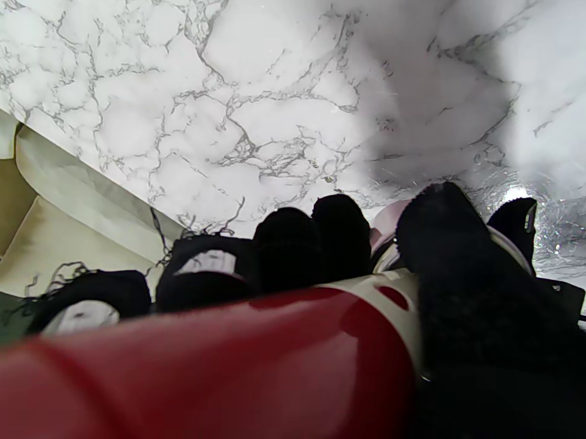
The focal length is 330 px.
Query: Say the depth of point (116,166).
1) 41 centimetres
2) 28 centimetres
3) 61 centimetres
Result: 1) 41 centimetres
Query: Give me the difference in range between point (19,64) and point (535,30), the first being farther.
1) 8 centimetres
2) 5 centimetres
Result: 1) 8 centimetres
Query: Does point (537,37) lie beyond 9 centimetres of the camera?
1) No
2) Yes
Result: 2) Yes
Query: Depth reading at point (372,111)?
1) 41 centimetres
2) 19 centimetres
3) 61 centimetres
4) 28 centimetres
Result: 4) 28 centimetres
